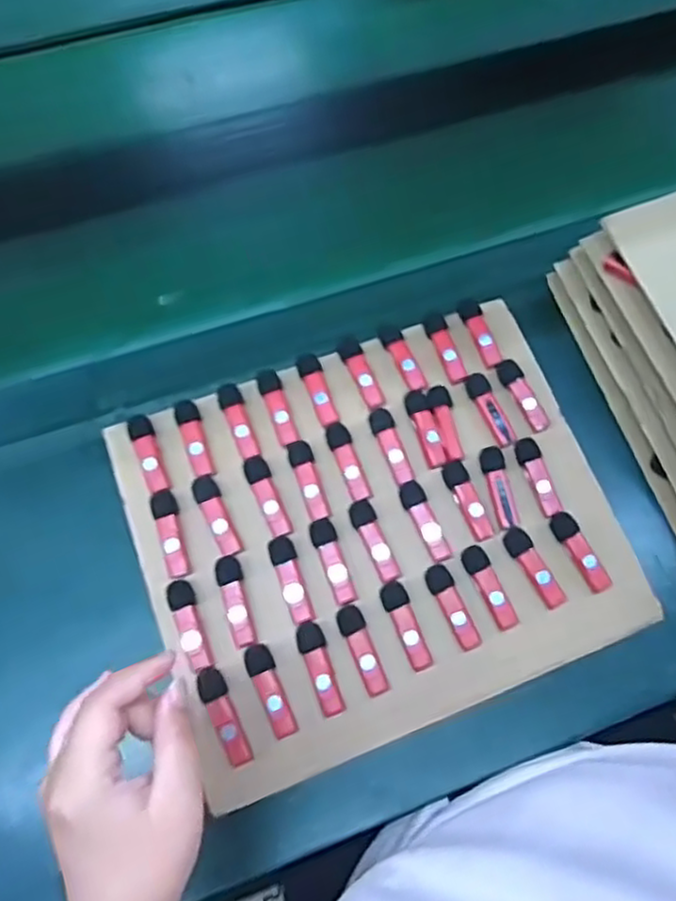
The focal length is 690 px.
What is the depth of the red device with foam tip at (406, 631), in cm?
50.4
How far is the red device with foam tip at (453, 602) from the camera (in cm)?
50.8
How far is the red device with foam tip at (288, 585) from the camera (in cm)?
51.0
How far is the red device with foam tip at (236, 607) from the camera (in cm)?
50.4
